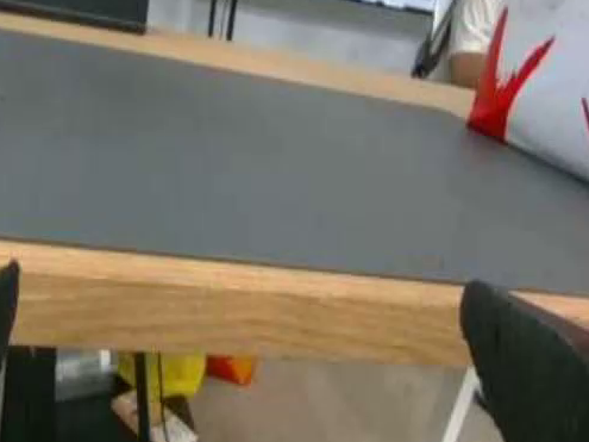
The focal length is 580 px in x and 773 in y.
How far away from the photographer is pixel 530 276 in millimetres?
292

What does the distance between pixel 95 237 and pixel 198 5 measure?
2.901 meters

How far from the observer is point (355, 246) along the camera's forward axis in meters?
0.269

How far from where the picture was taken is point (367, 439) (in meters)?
1.622

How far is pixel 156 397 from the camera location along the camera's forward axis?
4.448ft

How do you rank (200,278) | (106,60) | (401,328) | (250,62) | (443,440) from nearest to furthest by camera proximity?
(200,278) → (401,328) → (106,60) → (250,62) → (443,440)

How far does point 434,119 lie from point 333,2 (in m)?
2.738

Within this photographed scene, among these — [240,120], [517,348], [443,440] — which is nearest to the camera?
[517,348]

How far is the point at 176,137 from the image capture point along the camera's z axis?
1.128 feet

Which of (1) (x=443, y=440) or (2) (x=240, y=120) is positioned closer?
(2) (x=240, y=120)

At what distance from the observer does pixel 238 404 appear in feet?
5.198

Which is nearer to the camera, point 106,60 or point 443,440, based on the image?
point 106,60

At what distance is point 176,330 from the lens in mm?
206

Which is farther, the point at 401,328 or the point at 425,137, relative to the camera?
the point at 425,137

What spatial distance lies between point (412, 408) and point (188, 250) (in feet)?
5.615

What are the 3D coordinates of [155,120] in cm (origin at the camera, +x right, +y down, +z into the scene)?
(-8.8, -4.7, 36.3)

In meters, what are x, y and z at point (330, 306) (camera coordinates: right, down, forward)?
(0.013, 0.025, 0.228)

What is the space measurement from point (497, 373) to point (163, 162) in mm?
211

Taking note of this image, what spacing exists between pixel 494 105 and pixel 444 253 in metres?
0.337

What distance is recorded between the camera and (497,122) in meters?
0.595

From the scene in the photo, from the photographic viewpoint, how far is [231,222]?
10.10 inches

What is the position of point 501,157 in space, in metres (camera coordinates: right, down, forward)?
(0.170, -0.038, 0.530)

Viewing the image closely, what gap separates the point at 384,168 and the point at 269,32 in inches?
112.04
